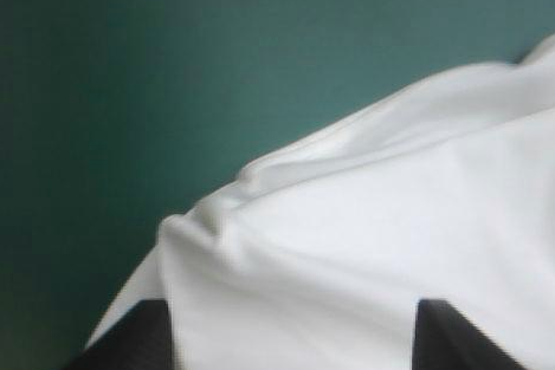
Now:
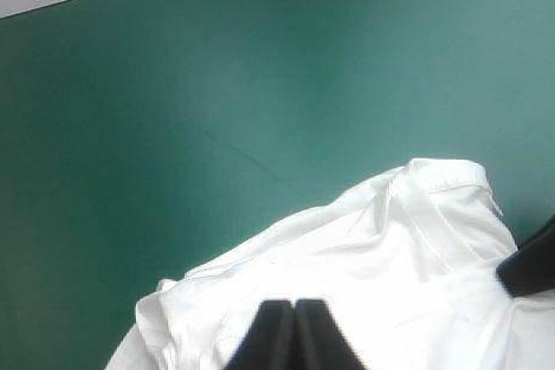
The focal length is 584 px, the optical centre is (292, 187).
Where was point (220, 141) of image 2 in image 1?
out of view
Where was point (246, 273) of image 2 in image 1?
[295, 220]
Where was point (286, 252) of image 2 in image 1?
[367, 185]
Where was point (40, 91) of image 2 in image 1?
out of view
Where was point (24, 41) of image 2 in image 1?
out of view
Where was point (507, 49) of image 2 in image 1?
out of view
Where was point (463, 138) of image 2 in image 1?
out of view
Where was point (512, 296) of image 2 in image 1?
out of view
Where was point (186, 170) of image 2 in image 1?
out of view
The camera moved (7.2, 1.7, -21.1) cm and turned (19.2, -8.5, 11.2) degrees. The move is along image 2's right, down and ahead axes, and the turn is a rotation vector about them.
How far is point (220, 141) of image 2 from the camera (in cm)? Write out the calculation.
In image 1: out of view, so can't triangulate
Estimated depth: about 47.8 cm
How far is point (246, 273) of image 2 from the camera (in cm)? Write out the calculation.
In image 1: (295, 220)
Lens distortion: small
With the camera's turn undone = (295, 220) rotated by (-19.2, 8.5, -11.2) degrees = (414, 419)
Shift in x = 414 - 246 = 168 px
Pixels from centre = 414 - 292 = 122 px
Depth = (focal length * move right - pixels from centre * move ahead) / shift = (584 * 7.2 - 122 * (-21.1)) / 168 = (4204.8 - (-2574.2)) / 168 = 6779 / 168 = 40.4 cm
